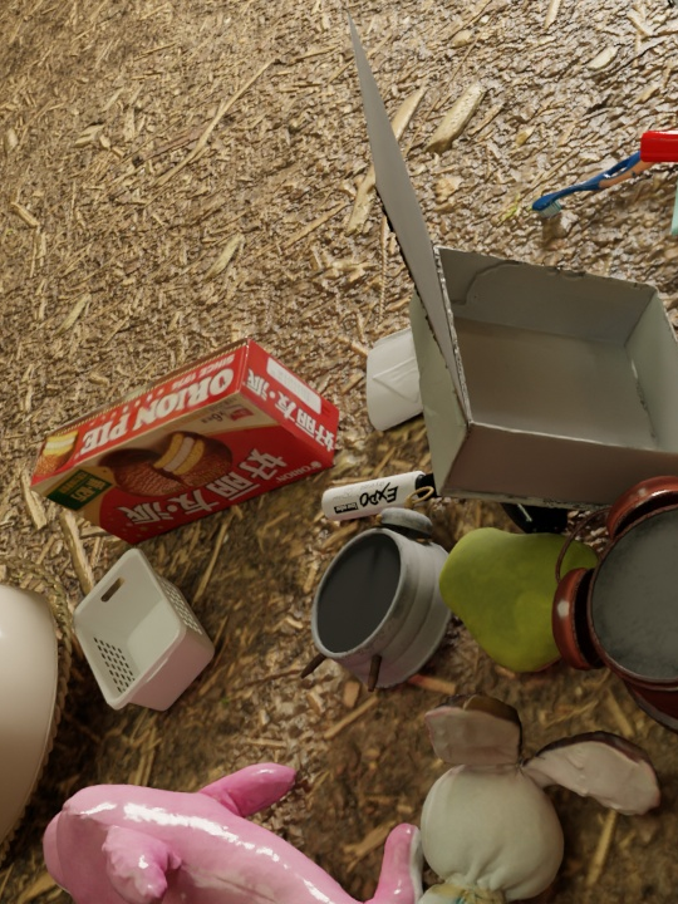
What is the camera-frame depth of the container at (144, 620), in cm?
89.5
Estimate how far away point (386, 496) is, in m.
0.83
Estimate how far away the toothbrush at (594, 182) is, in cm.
89.3
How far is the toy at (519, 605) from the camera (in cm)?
70.7
